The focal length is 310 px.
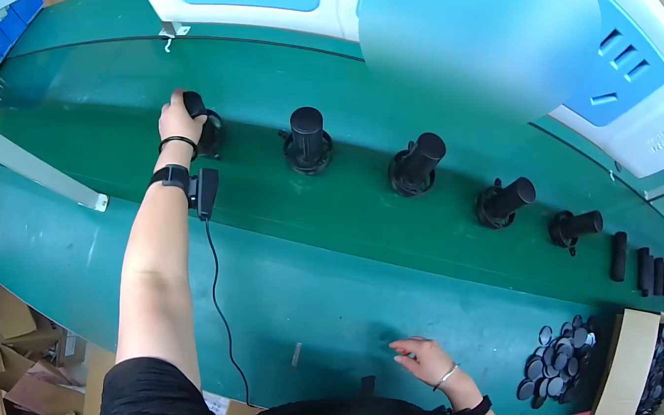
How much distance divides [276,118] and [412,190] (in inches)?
13.07

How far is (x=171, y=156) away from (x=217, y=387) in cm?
45.0

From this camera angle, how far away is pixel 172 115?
41.0 centimetres

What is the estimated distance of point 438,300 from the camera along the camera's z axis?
23.50 inches

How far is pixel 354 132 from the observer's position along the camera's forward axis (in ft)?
2.248

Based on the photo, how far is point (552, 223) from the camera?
68.4 cm

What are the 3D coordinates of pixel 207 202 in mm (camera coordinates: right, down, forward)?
(-169, -9, 390)

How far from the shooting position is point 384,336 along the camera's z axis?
1.857 feet

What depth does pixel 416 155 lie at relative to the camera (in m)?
0.525

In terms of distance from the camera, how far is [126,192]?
577 millimetres

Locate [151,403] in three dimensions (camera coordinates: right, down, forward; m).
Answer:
(-0.119, 0.132, 0.147)

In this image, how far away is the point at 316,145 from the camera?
0.579 meters

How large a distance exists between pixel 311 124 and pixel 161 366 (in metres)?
0.419

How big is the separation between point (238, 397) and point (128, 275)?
0.395 metres

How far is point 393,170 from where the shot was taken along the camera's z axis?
61.7 centimetres

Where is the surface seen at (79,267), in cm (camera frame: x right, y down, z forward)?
(-57.5, 13.1, 51.3)

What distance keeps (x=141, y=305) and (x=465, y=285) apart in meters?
0.614

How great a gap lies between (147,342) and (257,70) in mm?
683
